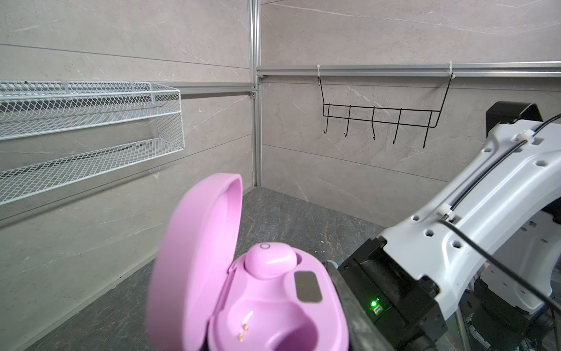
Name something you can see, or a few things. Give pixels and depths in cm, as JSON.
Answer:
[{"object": "case", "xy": [273, 322], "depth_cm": 6.1}]

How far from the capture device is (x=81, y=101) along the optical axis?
37.0 centimetres

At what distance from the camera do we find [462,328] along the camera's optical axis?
1.332ft

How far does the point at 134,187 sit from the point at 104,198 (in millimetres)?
64

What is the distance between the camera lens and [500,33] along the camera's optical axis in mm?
475

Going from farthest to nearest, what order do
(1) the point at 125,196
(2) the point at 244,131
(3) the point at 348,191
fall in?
1. (2) the point at 244,131
2. (3) the point at 348,191
3. (1) the point at 125,196

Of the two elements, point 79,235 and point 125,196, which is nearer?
point 79,235

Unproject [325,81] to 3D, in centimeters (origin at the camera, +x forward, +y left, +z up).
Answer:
(70.2, -16.0, 28.3)

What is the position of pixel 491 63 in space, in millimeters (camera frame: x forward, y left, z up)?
(478, -517, 233)

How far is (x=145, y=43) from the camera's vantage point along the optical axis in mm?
463

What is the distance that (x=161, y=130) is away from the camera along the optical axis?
50.4 cm

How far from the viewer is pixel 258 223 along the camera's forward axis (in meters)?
0.695

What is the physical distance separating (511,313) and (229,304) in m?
0.517

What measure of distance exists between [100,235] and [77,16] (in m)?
0.422

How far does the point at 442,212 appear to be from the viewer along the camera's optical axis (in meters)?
0.170

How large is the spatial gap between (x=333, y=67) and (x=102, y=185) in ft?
2.319

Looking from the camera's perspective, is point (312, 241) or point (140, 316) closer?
point (140, 316)

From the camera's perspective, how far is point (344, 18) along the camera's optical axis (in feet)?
2.038
